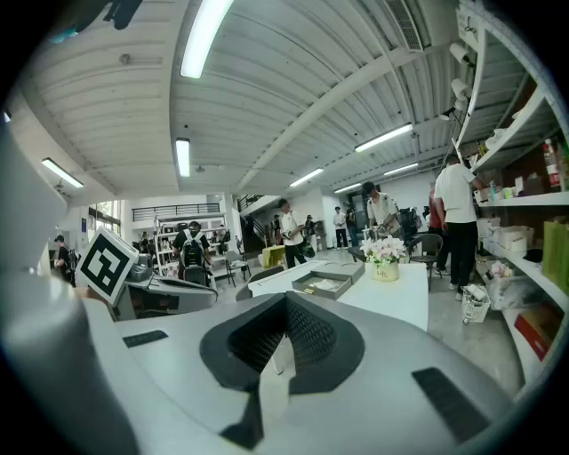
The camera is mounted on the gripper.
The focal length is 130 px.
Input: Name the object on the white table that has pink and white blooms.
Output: a pot of flowers
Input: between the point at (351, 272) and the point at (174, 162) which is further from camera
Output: The point at (174, 162)
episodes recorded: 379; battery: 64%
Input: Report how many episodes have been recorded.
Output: So far, 379 episodes have been recorded.
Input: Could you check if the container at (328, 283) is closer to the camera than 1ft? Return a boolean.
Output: False
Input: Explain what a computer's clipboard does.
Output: It temporarily holds copied or cut data so that it can be pasted somewhere else.
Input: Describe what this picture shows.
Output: A wide fisheye view from a gripper shows a busy indoor room with several people standing around, a white table holding flowers and a grey tray, and stocked shelves on the right.
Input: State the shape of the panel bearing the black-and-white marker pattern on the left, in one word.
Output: square
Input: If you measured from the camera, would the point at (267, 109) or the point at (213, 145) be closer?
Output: The point at (267, 109)
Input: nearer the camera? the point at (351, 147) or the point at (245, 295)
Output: The point at (245, 295)
